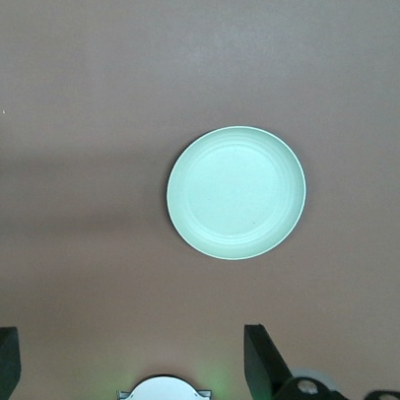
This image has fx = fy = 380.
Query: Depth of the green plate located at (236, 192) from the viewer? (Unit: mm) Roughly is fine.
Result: 649
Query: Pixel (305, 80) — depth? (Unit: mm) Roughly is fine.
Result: 613
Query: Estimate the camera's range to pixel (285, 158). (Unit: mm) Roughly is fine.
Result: 632
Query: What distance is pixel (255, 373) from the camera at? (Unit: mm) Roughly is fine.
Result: 135
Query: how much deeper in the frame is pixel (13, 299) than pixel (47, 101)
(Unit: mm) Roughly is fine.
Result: 90
